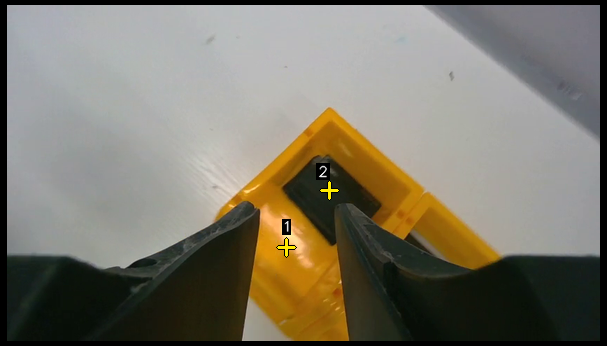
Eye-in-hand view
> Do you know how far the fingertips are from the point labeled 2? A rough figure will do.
About 7 in straight-line.
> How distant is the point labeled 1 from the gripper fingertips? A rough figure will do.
The fingertips are 7 in from the point labeled 1.
